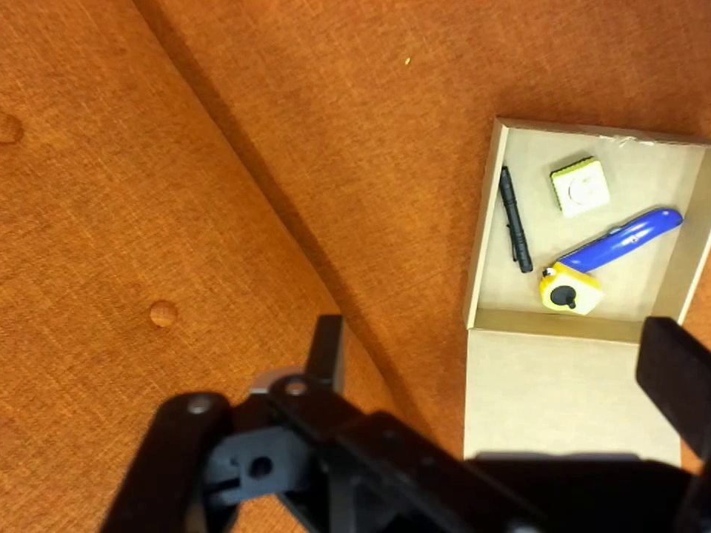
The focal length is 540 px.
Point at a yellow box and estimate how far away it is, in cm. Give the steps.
Pixel: (581, 186)
Edge pixels: (557, 195), (605, 179)
Size in pixels = √((605 - 557)² + (195 - 179)²) = 51 px
Actual size ≈ 5.3 cm
Depth = focal length · actual size / size in pixels = 540 · 5.3 / 51 = 56.1 cm
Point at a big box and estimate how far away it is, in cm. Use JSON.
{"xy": [697, 230], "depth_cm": 60.8}
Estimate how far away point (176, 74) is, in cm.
57.3
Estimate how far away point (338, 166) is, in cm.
64.5
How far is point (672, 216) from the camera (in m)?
0.616
